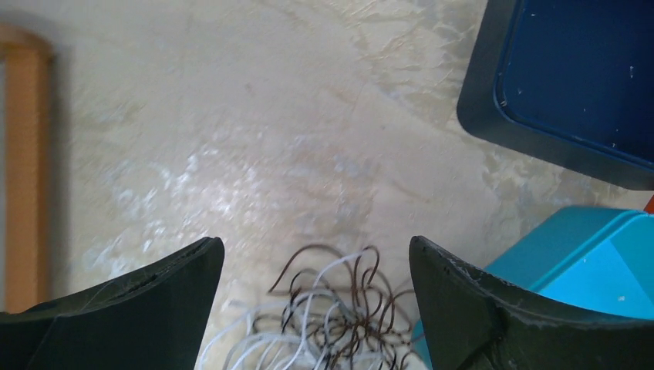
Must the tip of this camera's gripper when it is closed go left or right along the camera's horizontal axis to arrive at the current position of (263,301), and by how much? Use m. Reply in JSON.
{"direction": "left", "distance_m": 0.045}

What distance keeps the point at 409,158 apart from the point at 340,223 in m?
0.07

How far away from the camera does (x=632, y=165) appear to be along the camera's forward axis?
0.22 metres

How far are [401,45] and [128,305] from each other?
0.824 ft

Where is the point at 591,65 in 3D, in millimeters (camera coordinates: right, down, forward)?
(214, -102, 271)

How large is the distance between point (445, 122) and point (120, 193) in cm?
25.3

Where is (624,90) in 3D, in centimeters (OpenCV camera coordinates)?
(24.3, -8.1, 27.3)

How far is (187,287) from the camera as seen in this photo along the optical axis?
0.11 meters

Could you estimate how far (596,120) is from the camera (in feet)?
0.89

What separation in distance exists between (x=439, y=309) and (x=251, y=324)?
0.604 ft

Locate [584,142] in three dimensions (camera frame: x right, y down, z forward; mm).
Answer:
(162, -29, 211)

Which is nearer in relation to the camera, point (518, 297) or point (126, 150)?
point (518, 297)

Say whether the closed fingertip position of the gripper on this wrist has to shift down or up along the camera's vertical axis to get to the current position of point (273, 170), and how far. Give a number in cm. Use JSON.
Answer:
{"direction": "up", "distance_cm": 3.8}

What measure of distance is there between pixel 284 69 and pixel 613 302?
0.33 metres

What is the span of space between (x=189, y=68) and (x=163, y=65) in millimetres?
19

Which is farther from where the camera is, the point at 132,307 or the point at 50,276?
the point at 50,276

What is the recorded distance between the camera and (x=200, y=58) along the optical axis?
24.8 centimetres

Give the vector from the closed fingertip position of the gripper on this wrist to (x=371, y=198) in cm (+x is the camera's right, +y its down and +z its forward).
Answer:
(3.8, -1.7, 11.0)

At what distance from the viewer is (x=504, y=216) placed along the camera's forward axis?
267mm

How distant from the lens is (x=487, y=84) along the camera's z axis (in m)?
0.22

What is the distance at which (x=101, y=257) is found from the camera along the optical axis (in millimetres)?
242

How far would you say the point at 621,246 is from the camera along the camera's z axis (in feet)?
0.86

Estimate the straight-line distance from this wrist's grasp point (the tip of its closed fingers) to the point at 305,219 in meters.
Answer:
0.11

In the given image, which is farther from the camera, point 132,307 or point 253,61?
point 253,61

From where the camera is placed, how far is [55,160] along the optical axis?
0.785 feet
